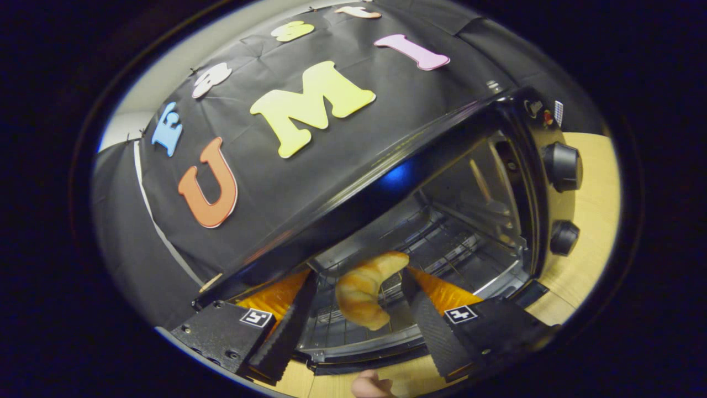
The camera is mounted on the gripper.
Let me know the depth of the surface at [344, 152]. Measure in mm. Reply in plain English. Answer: The depth is 470 millimeters.
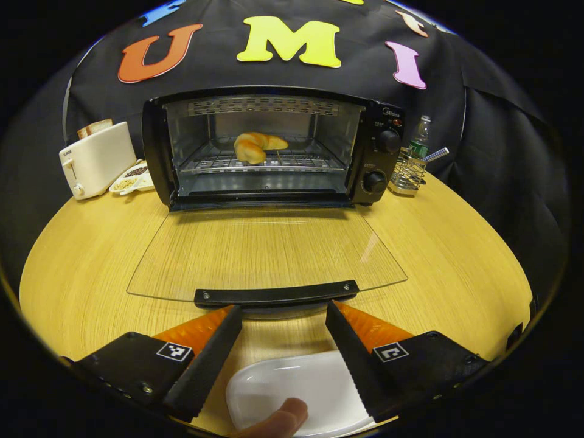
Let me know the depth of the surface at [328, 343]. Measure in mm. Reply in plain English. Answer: The depth is 133 millimeters.
